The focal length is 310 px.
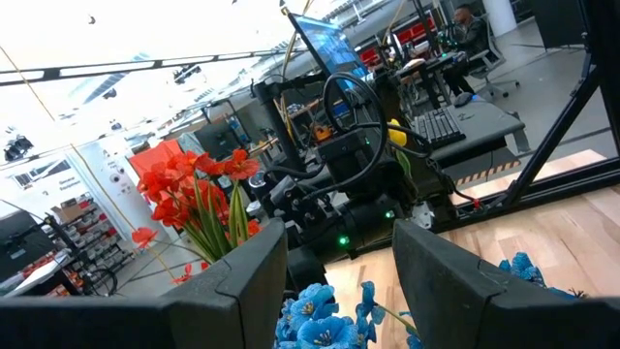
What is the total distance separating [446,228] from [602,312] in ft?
2.506

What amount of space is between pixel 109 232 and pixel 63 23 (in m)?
3.735

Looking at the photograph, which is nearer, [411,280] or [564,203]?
[411,280]

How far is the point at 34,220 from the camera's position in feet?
8.647

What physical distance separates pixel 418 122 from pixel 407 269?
138.7 centimetres

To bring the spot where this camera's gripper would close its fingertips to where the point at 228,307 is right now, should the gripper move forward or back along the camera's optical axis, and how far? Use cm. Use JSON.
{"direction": "back", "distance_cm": 5.6}

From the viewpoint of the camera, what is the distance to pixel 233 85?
17.528ft

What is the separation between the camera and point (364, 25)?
198.49 inches

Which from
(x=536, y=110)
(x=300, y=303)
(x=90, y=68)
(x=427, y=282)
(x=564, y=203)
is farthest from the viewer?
(x=536, y=110)

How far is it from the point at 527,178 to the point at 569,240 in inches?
5.93

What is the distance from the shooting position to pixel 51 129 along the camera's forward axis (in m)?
4.801

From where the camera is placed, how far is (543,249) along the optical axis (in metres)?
0.551

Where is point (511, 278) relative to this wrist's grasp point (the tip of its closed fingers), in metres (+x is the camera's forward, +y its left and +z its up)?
(-0.044, -0.032, -0.002)

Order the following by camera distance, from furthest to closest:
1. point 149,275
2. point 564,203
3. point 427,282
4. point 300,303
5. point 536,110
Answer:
point 149,275
point 536,110
point 564,203
point 300,303
point 427,282

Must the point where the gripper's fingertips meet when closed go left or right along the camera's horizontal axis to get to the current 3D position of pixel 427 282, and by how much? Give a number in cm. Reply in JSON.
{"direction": "right", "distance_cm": 1.9}

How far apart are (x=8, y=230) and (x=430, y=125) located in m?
3.154

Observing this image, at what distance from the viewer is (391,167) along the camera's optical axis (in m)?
0.382

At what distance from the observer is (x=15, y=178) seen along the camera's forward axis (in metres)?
4.658

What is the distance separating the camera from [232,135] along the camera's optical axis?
14.391ft

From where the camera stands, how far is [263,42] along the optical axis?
16.503 ft

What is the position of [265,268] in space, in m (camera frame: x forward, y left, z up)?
(0.075, 0.011, -0.022)

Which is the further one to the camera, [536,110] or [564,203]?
[536,110]

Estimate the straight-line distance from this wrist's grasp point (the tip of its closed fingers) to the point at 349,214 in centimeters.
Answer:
24.8

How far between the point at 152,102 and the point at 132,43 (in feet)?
6.134

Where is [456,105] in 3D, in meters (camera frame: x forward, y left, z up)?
(1.407, -0.649, 0.325)

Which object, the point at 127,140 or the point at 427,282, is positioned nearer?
the point at 427,282

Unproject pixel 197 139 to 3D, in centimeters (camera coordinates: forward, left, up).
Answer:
(400.7, 148.0, 49.0)
